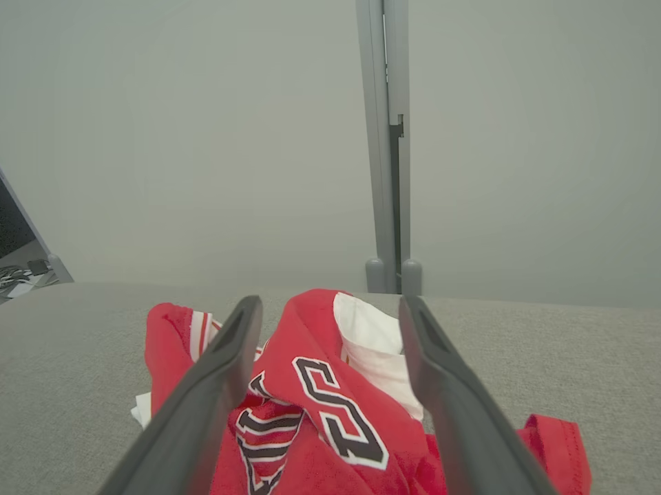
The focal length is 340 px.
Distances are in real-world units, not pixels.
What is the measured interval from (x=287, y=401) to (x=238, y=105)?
0.577 metres

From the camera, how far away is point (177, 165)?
708 millimetres

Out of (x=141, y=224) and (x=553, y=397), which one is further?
(x=141, y=224)

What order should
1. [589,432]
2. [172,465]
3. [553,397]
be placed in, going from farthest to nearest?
[553,397], [589,432], [172,465]

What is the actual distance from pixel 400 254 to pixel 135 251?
2.180 feet

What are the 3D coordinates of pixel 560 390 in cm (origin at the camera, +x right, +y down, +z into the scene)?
(15.7, 9.8, 22.5)

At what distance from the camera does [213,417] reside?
67mm

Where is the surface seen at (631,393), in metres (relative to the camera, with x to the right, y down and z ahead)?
(0.201, 0.097, 0.216)

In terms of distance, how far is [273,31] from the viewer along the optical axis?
549mm

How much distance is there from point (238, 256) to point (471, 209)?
49.7 cm

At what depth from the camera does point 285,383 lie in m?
0.169

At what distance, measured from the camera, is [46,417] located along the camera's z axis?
0.252 metres

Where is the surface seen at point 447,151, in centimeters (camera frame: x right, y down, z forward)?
(18.4, -15.2, 55.5)

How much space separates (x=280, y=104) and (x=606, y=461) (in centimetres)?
60.4

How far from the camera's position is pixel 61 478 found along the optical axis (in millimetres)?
203

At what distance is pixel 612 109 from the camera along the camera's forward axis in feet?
1.532

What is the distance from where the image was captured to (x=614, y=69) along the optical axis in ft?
1.470

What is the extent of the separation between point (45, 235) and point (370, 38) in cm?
99.3

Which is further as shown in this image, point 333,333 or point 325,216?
point 325,216

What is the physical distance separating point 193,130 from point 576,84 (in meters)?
0.624

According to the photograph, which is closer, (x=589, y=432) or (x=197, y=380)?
(x=197, y=380)

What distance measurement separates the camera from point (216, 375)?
0.073m

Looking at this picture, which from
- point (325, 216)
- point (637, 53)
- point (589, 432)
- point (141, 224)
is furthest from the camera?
point (141, 224)
